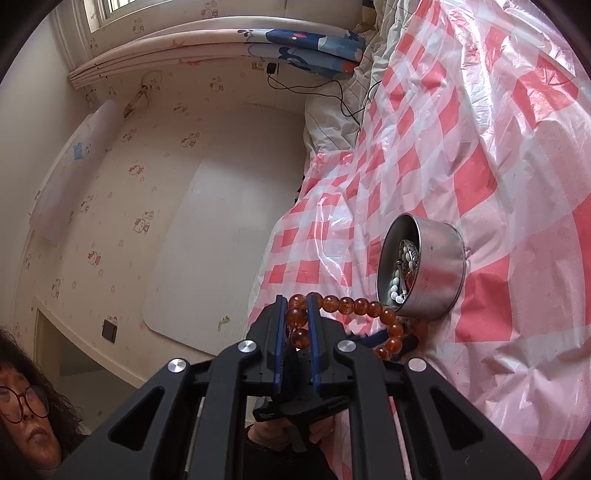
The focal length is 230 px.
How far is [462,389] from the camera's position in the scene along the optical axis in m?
0.093

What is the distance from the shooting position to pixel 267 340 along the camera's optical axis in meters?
0.086

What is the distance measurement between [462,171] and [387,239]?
0.359 feet

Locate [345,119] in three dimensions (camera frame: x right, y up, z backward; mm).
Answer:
(171, 457, -702)

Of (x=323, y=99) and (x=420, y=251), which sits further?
(x=323, y=99)

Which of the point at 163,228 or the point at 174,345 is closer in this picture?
the point at 174,345

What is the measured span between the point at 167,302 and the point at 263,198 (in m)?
0.596

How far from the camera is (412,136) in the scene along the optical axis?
0.919 ft

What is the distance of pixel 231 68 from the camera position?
3.014ft

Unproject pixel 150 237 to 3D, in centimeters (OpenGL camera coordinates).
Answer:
(-64.6, 4.3, -85.3)

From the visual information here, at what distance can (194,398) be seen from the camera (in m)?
0.062

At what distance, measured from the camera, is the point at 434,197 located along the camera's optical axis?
20.5cm

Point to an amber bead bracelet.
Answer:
(349, 307)

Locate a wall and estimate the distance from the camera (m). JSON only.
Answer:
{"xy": [148, 185], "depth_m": 0.931}

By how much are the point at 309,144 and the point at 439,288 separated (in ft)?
2.626

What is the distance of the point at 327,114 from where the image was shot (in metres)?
0.730

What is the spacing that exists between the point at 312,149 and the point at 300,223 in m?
0.358

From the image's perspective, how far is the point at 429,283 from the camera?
0.149 m
